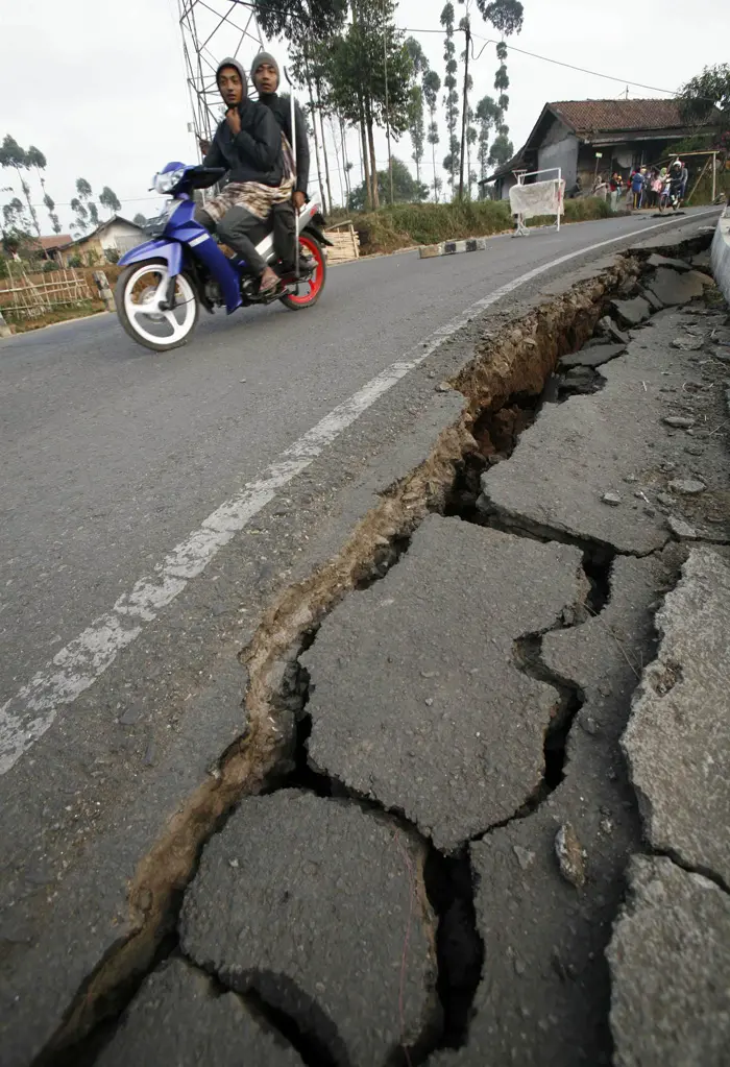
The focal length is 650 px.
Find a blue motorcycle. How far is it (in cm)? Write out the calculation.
Position in the image: (202, 266)
Edge pixels: (118, 285), (329, 240)
Apparent size = √((329 - 118)² + (285 - 240)²) = 216 px
Actual size ≈ 137.8 cm
Depth = focal length · actual size / apparent size = 650 · 137.8 / 216 = 414.7 cm
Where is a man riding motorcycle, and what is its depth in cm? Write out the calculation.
Position in the image: (246, 173)
Edge pixels: (236, 59), (260, 290)
Apparent size = √((260 - 236)² + (290 - 59)²) = 232 px
Actual size ≈ 148.9 cm
Depth = focal length · actual size / apparent size = 650 · 148.9 / 232 = 417.2 cm
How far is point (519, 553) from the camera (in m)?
2.570
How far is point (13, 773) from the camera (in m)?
2.161
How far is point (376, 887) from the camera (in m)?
2.056
